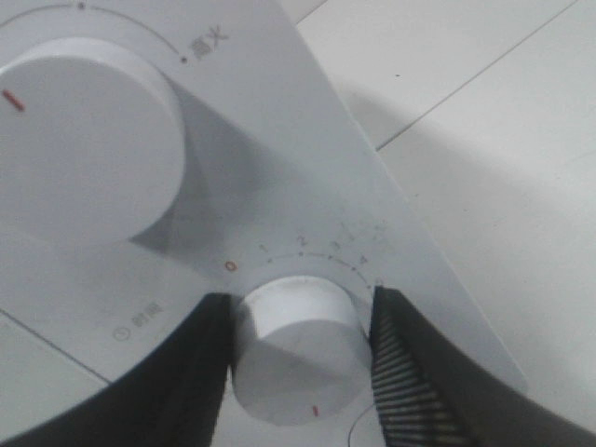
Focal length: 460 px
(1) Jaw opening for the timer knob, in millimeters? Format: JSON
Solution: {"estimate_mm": 33}
